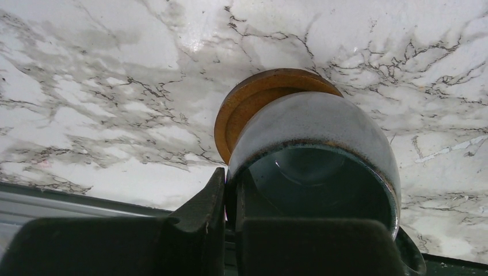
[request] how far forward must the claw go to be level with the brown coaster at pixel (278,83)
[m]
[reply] approx. 0.06 m
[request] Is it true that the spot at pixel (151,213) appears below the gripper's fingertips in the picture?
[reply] yes
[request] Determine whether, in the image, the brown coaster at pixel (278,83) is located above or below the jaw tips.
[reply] above
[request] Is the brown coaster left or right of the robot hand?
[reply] right
